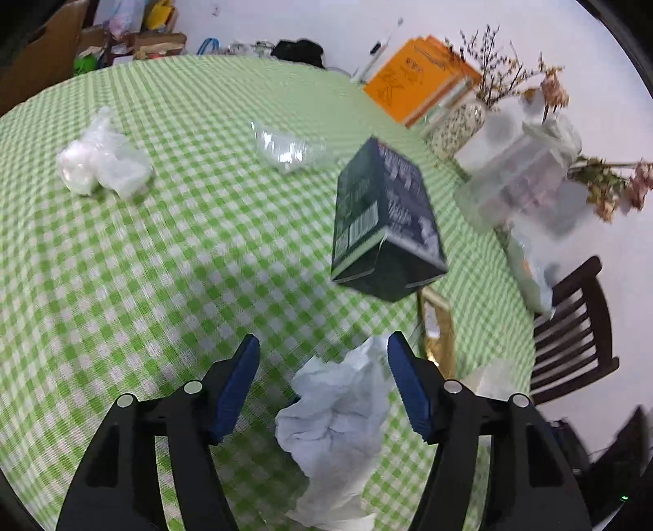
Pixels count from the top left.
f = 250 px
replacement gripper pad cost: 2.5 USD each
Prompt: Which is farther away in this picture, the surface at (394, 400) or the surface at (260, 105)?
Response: the surface at (260, 105)

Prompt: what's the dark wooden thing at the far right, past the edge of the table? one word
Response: Chair

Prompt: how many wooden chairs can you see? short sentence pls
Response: There is one wooden chair in view.

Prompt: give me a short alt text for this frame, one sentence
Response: Two black gripper fingers reach over a round table with a green checked cloth, a dark box and crumpled plastic.

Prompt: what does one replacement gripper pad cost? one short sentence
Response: One replacement gripper pad costs 2.5 USD.

